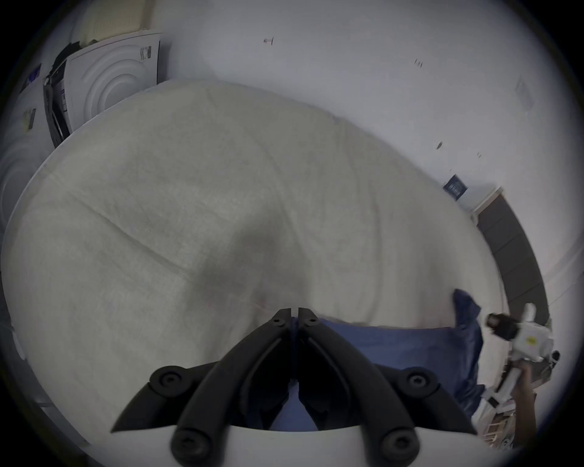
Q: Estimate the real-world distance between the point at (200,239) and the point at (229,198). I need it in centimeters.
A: approx 6.8 cm
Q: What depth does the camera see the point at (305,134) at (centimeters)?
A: Roughly 39.6 cm from the viewpoint.
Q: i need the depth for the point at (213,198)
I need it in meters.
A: The point at (213,198) sits about 0.208 m away.
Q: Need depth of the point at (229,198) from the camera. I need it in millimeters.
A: Its depth is about 215 mm.
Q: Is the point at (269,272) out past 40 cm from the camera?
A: no
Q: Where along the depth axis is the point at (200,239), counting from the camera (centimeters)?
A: That's 17.6 cm.
